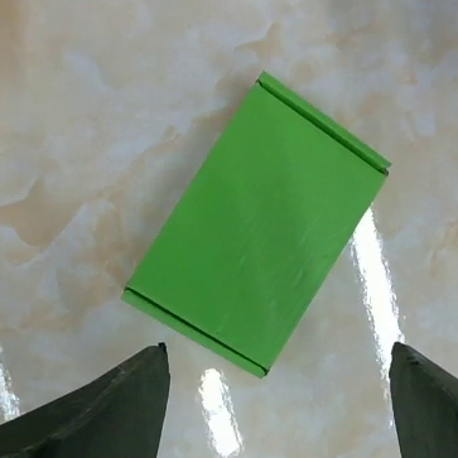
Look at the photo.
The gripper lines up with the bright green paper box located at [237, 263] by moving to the left.
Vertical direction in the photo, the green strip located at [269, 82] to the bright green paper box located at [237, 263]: down.
